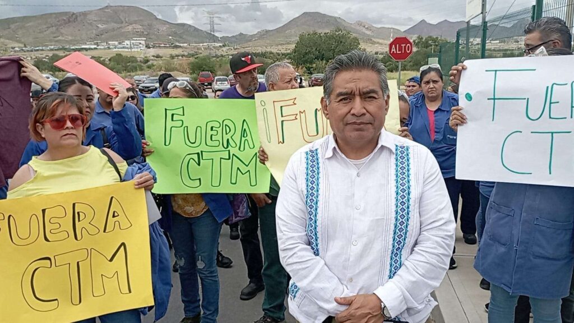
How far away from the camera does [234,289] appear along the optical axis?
4059mm

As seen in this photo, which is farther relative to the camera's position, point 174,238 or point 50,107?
point 174,238

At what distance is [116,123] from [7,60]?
89 cm

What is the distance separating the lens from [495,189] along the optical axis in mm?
2463

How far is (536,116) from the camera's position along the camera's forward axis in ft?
7.22

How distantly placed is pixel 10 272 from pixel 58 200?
417mm

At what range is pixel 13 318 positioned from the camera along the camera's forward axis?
207 cm

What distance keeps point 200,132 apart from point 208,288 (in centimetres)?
113

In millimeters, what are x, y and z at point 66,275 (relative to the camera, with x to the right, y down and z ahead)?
(-1114, 573, 2146)

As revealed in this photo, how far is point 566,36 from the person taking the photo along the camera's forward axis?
2453 mm

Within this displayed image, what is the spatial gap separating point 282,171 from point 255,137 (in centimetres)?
40

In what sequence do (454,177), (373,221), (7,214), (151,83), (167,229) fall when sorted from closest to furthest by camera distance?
(373,221) → (7,214) → (167,229) → (454,177) → (151,83)

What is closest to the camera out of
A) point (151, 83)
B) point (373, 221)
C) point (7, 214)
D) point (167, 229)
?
point (373, 221)

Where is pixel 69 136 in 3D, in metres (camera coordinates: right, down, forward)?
(-1.09, -0.12, 2.12)

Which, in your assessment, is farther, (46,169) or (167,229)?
(167,229)

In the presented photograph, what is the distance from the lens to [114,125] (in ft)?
9.59

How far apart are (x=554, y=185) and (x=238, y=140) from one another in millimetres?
2026

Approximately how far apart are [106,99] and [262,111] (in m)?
1.52

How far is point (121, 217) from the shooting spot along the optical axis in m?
2.25

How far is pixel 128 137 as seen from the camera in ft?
9.73

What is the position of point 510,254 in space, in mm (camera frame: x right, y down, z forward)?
(1230, 511, 2340)

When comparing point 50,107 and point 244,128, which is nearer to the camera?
point 50,107

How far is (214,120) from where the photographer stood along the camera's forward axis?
3.17 metres
